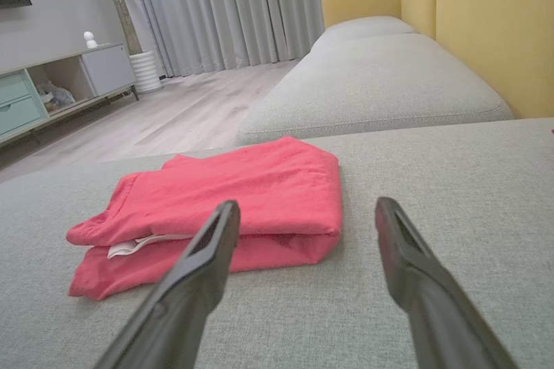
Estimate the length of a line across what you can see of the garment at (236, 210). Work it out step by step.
Physical size ~ 21.4 cm
Edges: (66, 239), (340, 193)
Size in the image = sqrt((340 - 66)**2 + (239 - 193)**2) = 278 px
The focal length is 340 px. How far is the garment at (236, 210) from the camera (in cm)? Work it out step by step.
Distance = focal length * physical size / size in the image = 340 * 21.4 / 278 = 26.2 cm
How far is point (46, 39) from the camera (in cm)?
247.5
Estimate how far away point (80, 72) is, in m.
2.443
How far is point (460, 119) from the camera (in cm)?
58.9
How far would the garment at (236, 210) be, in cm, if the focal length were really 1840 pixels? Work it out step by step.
Distance = focal length * physical size / size in the image = 1840 * 21.4 / 278 = 141.6 cm
